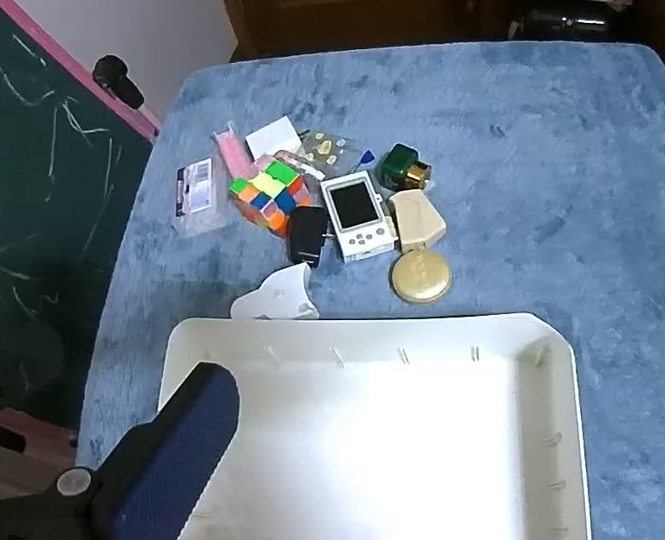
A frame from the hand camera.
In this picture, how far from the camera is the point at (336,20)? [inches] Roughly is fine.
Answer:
61 in.
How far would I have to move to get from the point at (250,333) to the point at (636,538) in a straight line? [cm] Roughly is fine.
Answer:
35 cm.
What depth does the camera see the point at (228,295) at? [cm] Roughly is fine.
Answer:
52 cm.
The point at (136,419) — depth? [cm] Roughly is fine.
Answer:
48 cm.
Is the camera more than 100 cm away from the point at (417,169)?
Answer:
Nope.
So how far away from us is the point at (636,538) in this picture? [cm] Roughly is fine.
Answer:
32 cm.
